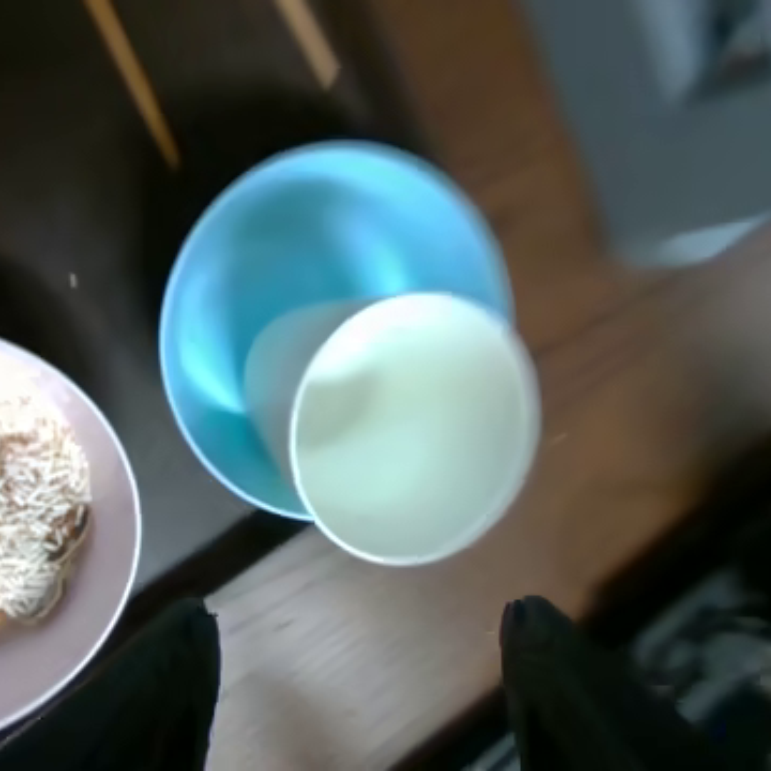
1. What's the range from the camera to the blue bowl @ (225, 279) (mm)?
237 millimetres.
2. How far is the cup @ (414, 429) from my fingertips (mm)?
119 millimetres.
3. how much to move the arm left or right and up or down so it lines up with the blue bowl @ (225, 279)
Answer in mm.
Left 44 millimetres / up 1 millimetre.
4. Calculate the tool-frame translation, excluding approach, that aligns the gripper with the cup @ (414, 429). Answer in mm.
The gripper should go 18 millimetres to the right and 32 millimetres down.
